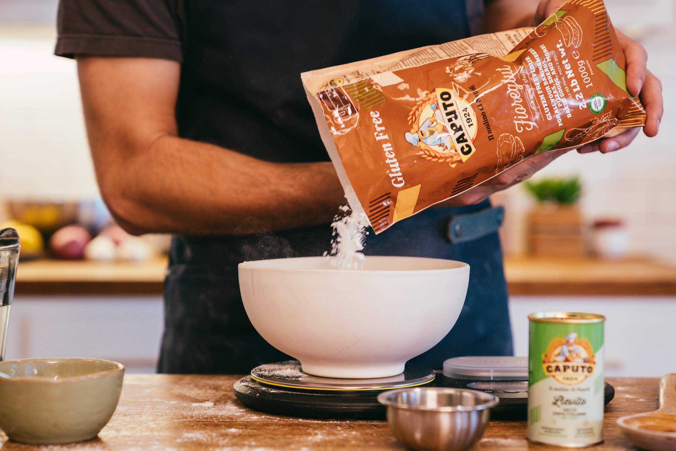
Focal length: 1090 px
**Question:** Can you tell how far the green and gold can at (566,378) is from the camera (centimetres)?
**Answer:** 87.2 cm

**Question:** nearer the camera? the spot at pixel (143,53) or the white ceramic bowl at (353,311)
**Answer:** The white ceramic bowl at (353,311)

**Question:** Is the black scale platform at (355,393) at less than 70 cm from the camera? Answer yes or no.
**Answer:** No

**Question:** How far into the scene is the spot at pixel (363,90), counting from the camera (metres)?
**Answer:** 0.981 m

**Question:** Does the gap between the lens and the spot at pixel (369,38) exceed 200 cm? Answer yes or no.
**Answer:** No

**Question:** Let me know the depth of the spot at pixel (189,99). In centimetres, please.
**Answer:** 133.4 cm

